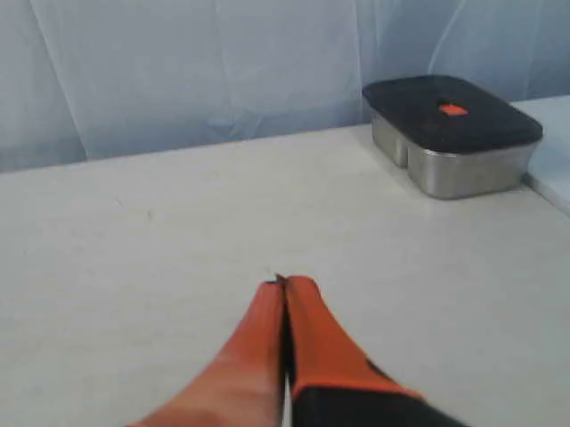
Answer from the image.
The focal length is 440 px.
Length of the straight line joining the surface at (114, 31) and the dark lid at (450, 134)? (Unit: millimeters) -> About 463 mm.
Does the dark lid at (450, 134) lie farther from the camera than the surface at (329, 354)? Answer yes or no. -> Yes.
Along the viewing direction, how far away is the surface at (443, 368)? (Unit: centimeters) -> About 33.1 cm.
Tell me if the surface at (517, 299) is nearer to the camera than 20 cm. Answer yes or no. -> No.
